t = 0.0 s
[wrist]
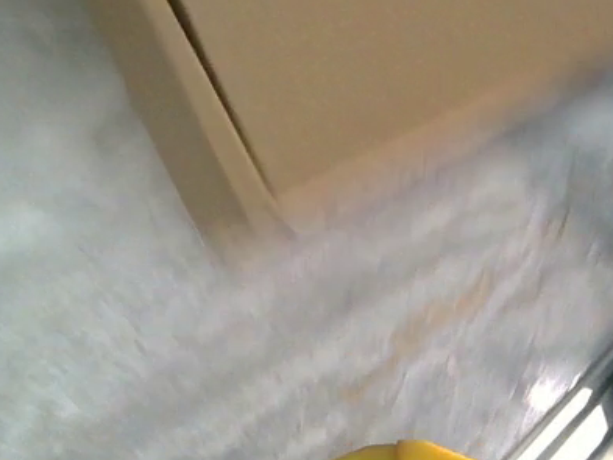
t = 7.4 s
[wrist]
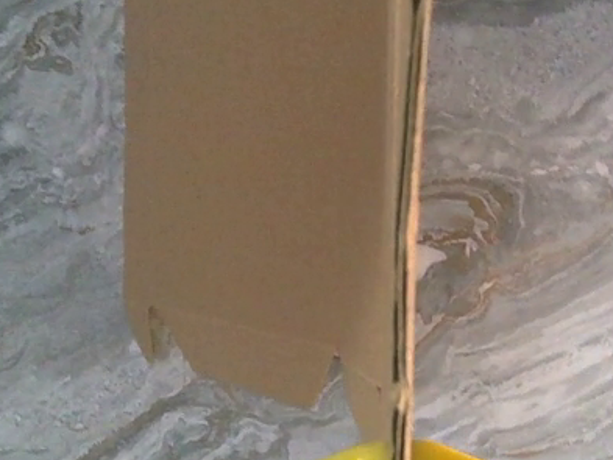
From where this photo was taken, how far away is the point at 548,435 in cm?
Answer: The point at 548,435 sits about 29.2 cm away.
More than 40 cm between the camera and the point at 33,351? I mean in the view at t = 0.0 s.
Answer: No
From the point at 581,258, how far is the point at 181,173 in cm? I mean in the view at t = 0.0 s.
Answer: Somewhere around 18.6 cm.
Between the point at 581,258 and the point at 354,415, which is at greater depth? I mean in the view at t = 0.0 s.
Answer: The farther one is the point at 581,258.
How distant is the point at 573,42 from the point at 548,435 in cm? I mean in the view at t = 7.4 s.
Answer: Approximately 20.7 cm.
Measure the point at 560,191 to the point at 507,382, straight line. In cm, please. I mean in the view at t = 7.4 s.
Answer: About 10.3 cm apart.
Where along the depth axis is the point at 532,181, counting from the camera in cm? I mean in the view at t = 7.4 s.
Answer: About 31.2 cm.
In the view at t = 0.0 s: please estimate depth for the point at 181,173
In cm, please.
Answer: I'd estimate 16.5 cm.
